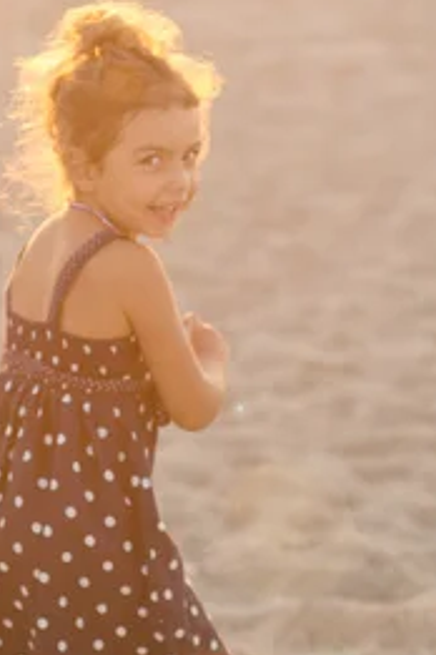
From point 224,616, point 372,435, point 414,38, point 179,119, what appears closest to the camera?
point 179,119

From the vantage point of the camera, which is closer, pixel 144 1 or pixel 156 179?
pixel 156 179

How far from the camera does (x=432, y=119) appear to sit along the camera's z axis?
924 cm

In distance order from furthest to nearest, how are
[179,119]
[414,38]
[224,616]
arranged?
1. [414,38]
2. [224,616]
3. [179,119]

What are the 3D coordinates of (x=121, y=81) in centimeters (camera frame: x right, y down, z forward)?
(-13, -32, 297)

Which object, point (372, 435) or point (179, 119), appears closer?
point (179, 119)

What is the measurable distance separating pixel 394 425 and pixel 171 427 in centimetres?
57

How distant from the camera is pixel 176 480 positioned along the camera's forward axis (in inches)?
214

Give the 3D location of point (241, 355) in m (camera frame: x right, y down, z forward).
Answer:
(0.07, 0.08, 6.39)

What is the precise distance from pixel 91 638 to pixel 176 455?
100 inches

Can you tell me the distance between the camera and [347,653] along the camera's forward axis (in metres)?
4.50

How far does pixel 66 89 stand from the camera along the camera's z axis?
2.98 metres

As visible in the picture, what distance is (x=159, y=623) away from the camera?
3.09 meters

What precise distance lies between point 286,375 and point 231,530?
3.78 ft

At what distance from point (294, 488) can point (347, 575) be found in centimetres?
54

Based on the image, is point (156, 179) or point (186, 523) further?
point (186, 523)

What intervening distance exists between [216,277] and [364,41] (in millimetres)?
4023

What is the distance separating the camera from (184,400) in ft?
9.98

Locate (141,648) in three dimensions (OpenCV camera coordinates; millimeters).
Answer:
(-103, 429, 3090)

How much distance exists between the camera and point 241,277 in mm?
7085

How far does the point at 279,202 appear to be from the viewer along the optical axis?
7.98 m

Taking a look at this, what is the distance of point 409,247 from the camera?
7.44 metres

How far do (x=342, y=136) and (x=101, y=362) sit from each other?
599 cm
